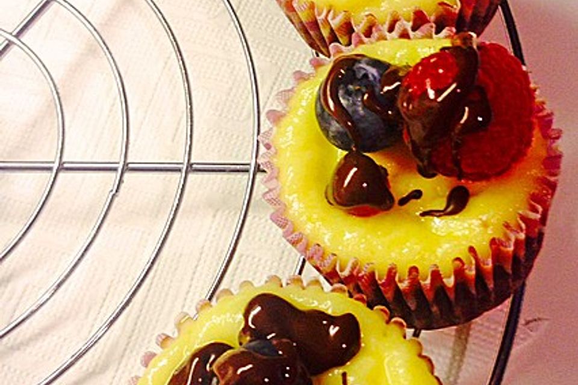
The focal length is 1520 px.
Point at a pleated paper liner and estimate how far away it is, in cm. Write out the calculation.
Position in the image: (433, 289)
Opposite edges: (265, 197), (532, 264)
Size in pixels = sqrt((532 - 265)^2 + (264 - 197)^2) = 275 px
True size: about 5.7 cm
Depth = focal length * true size / size in pixels = 1520 * 5.7 / 275 = 31.5 cm
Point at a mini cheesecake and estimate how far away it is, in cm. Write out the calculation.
Position in the image: (424, 215)
Opposite edges: (263, 142), (533, 260)
Size in pixels = sqrt((533 - 263)^2 + (260 - 142)^2) = 295 px
True size: about 6.1 cm
Depth = focal length * true size / size in pixels = 1520 * 6.1 / 295 = 31.4 cm
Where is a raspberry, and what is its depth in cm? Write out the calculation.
Position in the image: (469, 113)
Opposite edges: (414, 154), (526, 73)
Size in pixels = sqrt((526 - 414)^2 + (154 - 73)^2) = 138 px
True size: about 2.7 cm
Depth = focal length * true size / size in pixels = 1520 * 2.7 / 138 = 29.7 cm
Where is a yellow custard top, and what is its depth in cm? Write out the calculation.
Position in the image: (398, 222)
Opposite edges: (273, 143), (516, 225)
Size in pixels = sqrt((516 - 273)^2 + (225 - 143)^2) = 256 px
True size: about 5.3 cm
Depth = focal length * true size / size in pixels = 1520 * 5.3 / 256 = 31.5 cm
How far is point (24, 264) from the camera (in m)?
0.36
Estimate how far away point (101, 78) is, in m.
0.39
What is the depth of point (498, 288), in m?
0.32
